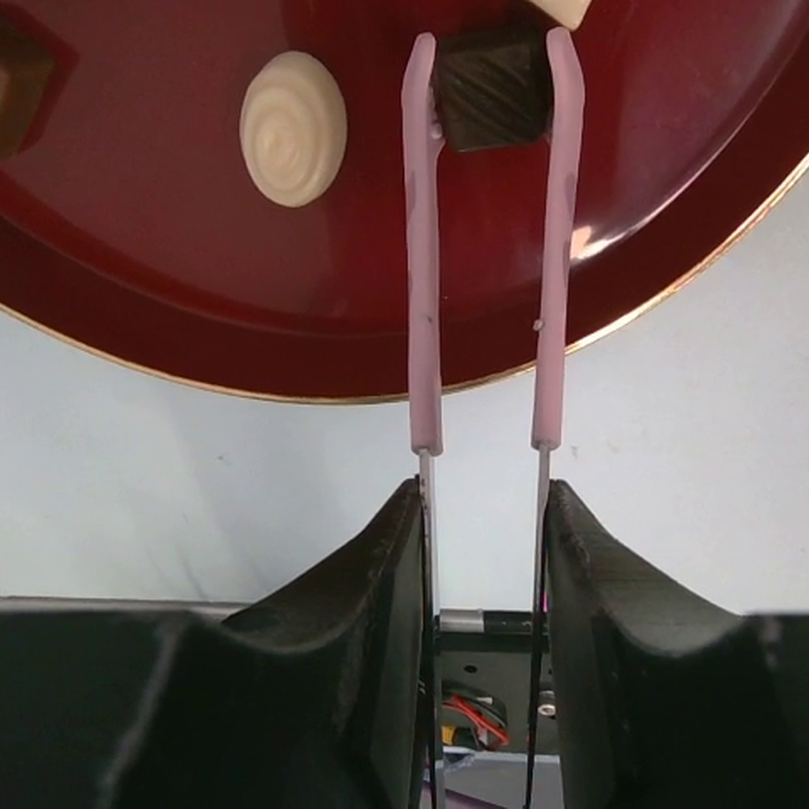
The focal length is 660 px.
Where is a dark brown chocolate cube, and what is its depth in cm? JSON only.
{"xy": [494, 80], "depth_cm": 15.2}
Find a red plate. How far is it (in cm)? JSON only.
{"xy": [127, 235], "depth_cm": 20.5}
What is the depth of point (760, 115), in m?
0.165
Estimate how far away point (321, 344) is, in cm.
21.7
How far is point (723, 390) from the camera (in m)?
0.226
